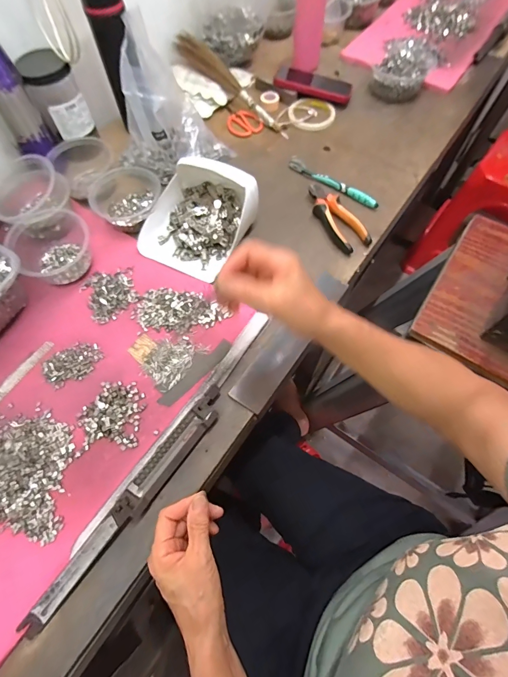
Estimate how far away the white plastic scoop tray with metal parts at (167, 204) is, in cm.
55.0
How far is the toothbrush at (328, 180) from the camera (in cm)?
63.9
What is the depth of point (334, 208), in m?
0.586
